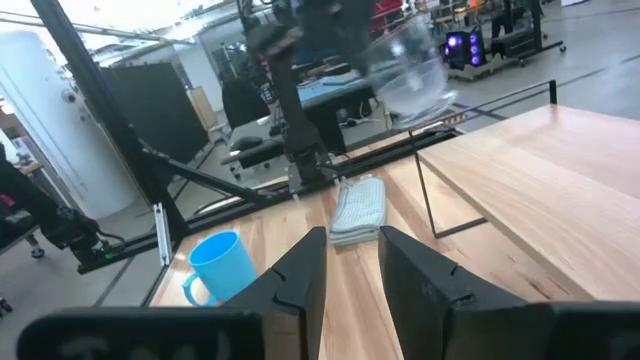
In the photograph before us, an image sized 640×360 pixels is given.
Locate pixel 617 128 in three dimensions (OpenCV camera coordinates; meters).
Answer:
(0.306, -0.055, 0.333)

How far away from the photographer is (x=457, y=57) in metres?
4.42

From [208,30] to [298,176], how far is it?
183.48 inches

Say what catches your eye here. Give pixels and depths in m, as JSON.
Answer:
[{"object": "shelf", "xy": [541, 171], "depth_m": 0.312}]

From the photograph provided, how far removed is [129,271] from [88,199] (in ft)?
12.62

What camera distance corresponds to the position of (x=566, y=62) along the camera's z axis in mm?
3603

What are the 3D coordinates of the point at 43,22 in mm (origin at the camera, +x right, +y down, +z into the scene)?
(-538, -309, 626)

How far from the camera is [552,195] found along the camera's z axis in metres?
0.28

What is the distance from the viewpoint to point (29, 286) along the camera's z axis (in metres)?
2.89

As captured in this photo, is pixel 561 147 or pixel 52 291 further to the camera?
pixel 52 291

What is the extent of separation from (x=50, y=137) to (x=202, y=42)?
2.29 meters

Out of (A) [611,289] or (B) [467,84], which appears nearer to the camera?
(A) [611,289]

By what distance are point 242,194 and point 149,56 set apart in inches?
183.64

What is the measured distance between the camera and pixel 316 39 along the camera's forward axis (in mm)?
328

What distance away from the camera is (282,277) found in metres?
0.07

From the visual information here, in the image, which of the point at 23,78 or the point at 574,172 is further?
the point at 23,78

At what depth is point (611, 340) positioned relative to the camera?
36 millimetres

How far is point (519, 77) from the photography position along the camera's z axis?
3.69 m
